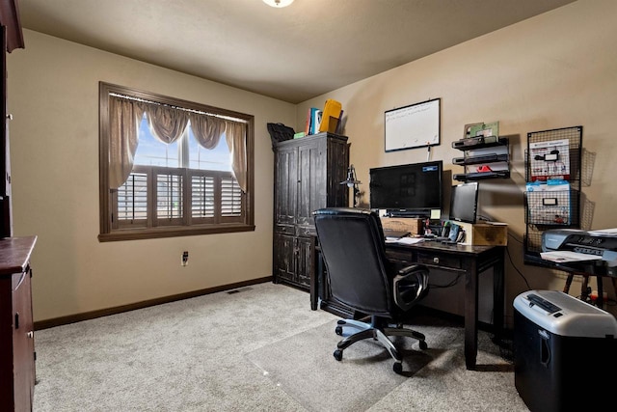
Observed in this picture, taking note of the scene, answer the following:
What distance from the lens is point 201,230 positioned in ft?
12.0

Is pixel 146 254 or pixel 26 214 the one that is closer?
pixel 26 214

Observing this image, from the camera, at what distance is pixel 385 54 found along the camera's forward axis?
10.0 ft

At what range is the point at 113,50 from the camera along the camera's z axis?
3010mm

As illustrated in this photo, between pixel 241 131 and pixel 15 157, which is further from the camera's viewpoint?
pixel 241 131

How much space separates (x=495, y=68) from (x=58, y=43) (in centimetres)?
396

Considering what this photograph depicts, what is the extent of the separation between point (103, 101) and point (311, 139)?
7.35 ft

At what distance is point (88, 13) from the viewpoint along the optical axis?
239 cm

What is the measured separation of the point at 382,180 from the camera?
3.31 m

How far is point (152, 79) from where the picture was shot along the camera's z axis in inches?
131

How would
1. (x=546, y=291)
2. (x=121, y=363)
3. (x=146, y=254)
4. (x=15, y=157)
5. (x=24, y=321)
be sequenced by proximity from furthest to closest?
1. (x=146, y=254)
2. (x=15, y=157)
3. (x=121, y=363)
4. (x=546, y=291)
5. (x=24, y=321)

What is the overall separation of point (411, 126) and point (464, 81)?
62cm

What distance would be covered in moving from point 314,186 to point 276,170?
87cm

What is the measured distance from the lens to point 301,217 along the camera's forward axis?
389 centimetres

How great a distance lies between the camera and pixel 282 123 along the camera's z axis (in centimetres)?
450

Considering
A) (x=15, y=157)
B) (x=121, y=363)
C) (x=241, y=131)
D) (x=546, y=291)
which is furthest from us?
(x=241, y=131)

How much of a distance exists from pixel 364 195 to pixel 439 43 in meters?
1.73

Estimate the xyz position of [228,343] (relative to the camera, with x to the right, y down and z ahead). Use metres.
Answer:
(-0.64, 1.11, 2.40)

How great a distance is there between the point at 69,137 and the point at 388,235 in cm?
316

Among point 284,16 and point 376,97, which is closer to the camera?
point 284,16

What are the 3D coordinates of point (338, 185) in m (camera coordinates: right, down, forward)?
(0.38, -0.25, 3.71)

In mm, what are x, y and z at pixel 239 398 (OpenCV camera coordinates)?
(-398, 1108, 1726)

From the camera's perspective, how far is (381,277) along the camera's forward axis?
1.93 m
